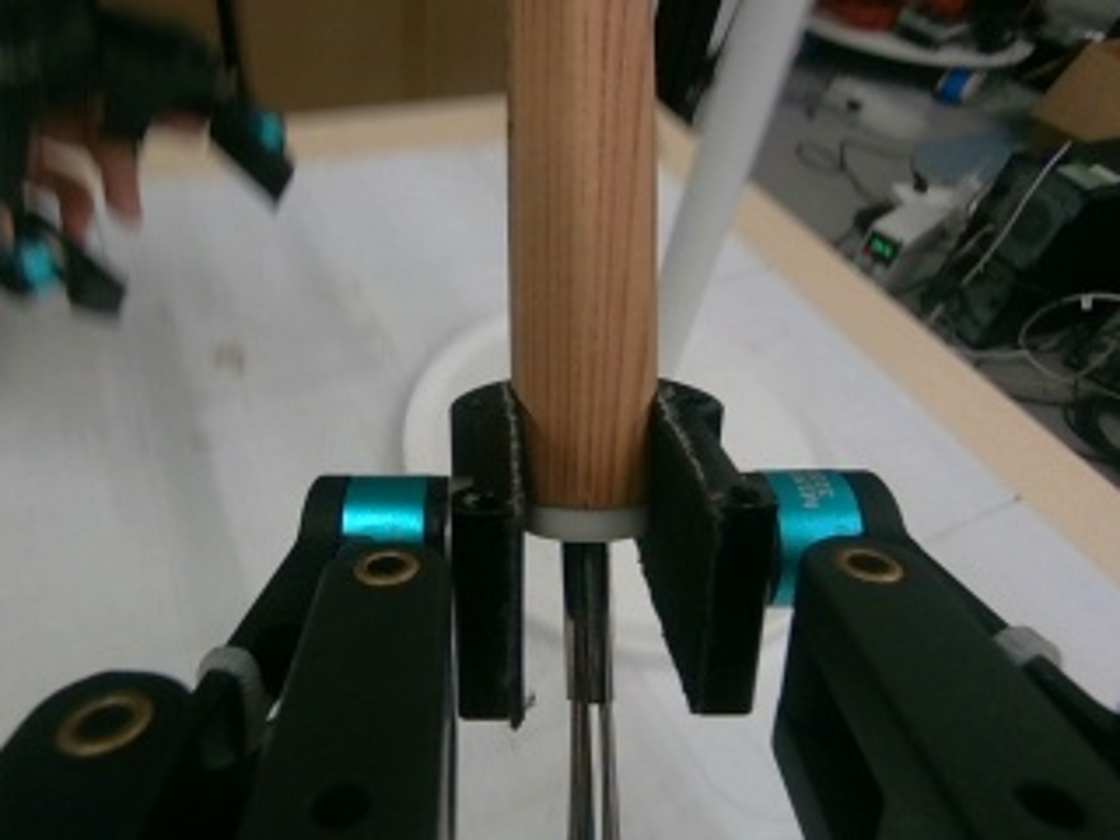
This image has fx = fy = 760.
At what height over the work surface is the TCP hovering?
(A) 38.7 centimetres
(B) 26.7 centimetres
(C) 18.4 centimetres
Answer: C
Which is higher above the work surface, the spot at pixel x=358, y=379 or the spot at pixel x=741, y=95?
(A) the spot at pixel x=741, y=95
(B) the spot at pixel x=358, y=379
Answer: A
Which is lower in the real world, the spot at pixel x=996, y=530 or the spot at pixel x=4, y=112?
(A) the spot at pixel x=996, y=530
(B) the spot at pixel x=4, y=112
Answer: A
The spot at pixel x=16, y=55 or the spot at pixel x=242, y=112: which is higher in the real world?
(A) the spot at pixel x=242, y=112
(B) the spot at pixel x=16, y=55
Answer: B
